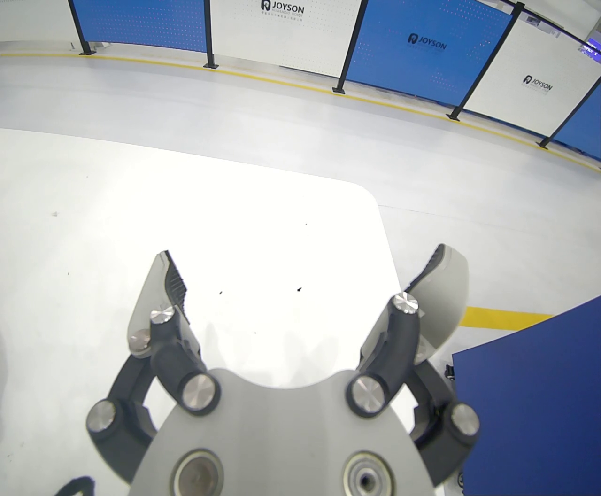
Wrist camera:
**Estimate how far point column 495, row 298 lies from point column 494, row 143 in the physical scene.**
2.28 m.

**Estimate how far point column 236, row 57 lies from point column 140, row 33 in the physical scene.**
0.97 m.

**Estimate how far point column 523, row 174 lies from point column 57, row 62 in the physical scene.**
4.84 m.

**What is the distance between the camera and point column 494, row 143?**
2.38 m.

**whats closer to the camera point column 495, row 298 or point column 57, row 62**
Point column 495, row 298.

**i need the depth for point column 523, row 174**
2.08 m.

